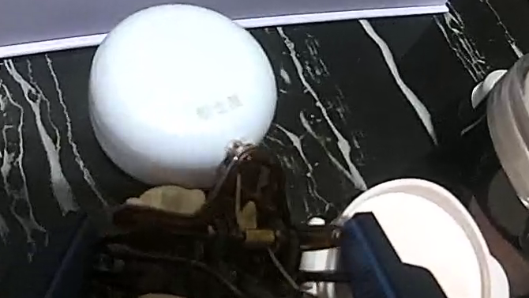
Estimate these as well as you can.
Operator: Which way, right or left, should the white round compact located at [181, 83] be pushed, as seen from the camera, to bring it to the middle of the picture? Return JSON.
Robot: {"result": "right"}
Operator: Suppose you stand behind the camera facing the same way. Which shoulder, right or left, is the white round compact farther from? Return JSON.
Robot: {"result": "right"}
